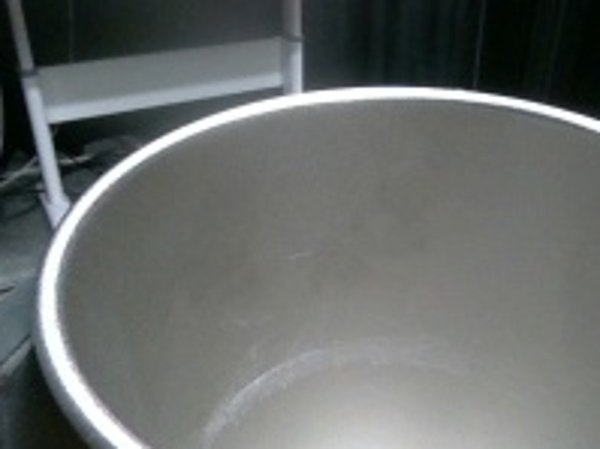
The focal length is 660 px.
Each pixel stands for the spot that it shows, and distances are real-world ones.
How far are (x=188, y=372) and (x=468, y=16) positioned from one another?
2.577 metres

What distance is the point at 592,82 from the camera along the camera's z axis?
4.860 ft

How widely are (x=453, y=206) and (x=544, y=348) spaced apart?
1.16 inches

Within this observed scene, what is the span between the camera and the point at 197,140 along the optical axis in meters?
0.096

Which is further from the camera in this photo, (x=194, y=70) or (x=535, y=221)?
(x=194, y=70)

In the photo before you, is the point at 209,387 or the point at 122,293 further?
the point at 209,387

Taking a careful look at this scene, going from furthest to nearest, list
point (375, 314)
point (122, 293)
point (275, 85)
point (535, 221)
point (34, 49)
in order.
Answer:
point (275, 85) → point (34, 49) → point (375, 314) → point (535, 221) → point (122, 293)

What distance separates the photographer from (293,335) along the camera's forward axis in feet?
0.411

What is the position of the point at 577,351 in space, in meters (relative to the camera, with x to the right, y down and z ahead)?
(0.045, 0.021, 0.104)

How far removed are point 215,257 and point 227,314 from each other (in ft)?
0.040

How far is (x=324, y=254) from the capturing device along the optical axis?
0.120 m

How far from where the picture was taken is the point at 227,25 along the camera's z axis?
6.618 feet

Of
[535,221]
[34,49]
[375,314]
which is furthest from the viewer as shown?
[34,49]

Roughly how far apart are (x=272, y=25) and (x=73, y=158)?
0.755 meters

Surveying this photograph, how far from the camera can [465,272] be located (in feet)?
0.396

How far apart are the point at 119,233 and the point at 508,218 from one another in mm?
64

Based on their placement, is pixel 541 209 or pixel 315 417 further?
pixel 315 417

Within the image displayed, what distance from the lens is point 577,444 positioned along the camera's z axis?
10.4 centimetres

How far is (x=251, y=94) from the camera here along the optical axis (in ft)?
6.903

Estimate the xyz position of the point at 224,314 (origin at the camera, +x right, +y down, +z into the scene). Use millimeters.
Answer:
(-12, 15, 109)

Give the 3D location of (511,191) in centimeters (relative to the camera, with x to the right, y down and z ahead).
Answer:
(3.6, -0.6, 10.9)

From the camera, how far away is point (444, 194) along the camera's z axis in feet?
0.380

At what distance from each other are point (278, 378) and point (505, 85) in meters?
1.534
